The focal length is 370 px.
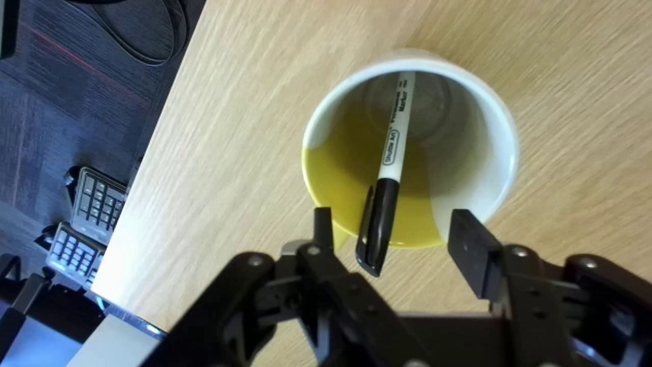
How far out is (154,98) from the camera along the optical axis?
115.3cm

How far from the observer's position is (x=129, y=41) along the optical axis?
107.3 cm

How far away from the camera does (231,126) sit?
29.7cm

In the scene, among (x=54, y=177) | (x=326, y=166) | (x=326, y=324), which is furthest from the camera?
(x=54, y=177)

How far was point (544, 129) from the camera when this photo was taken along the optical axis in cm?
25.4

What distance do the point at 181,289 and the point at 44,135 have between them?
1.260 m

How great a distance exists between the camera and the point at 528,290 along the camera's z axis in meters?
0.096

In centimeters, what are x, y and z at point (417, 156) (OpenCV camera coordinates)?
(6.4, -2.0, 26.1)

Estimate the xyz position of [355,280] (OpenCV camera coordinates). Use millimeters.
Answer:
(8, 25, 100)

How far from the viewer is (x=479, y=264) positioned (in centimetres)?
14.0

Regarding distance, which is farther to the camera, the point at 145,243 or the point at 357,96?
the point at 145,243

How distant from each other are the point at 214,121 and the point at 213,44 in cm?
6.0

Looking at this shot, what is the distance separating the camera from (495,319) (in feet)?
0.314

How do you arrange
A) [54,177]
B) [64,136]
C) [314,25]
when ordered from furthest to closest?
[54,177]
[64,136]
[314,25]

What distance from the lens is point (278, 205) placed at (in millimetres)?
329

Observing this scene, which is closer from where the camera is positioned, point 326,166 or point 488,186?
point 488,186

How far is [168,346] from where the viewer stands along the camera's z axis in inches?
3.26

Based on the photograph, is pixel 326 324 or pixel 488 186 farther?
pixel 488 186

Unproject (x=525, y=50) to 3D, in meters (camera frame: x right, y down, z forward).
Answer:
(0.123, -0.084, 0.232)

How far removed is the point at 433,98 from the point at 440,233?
0.104 meters

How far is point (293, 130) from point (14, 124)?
4.904 feet

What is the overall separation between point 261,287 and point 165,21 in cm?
111.3

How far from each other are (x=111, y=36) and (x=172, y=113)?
0.991 m
